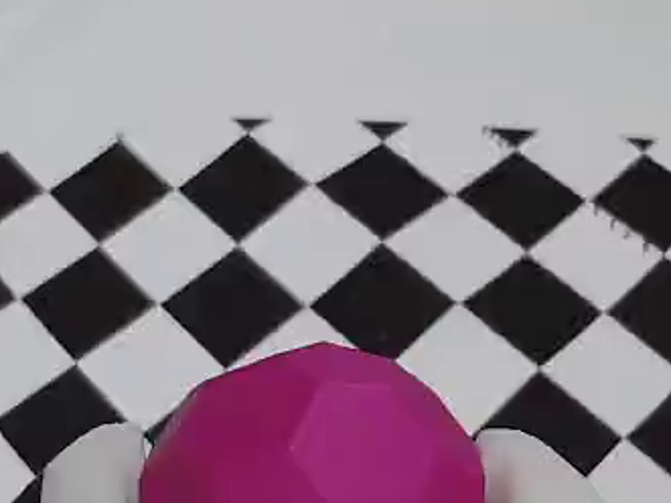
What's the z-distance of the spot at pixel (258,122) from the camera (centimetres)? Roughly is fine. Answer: It's roughly 24 cm from the lens.
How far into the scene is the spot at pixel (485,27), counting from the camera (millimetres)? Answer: I'd say 258 mm.
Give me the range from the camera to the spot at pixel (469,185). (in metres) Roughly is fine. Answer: It's 0.23 m away.
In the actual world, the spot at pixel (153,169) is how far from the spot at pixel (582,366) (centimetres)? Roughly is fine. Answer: Around 10 cm, point to point.
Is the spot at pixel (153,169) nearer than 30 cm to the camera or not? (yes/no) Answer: Yes
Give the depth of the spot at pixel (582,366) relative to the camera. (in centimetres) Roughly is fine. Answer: It's about 20 cm away.
